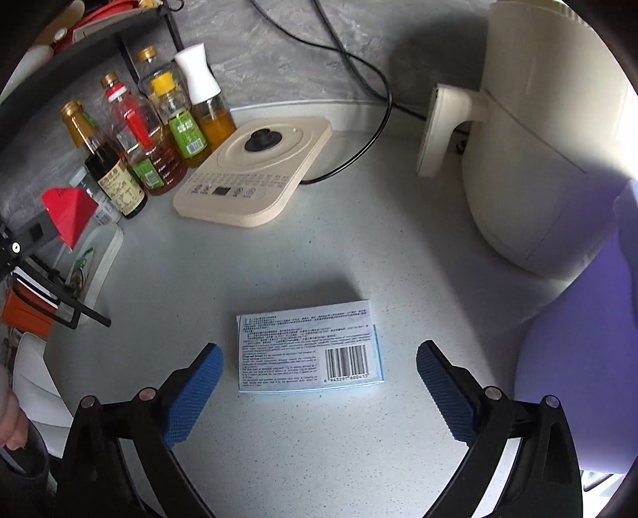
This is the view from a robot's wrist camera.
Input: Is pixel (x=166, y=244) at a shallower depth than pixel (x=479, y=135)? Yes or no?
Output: no
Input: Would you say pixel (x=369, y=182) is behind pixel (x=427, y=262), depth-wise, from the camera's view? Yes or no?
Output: yes
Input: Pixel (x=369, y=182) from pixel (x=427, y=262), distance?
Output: About 0.126 metres.
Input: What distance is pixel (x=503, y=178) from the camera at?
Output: 0.152 metres from the camera.
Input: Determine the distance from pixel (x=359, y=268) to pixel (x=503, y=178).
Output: They're about 0.158 metres apart.
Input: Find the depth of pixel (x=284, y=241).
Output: Approximately 0.250 metres.
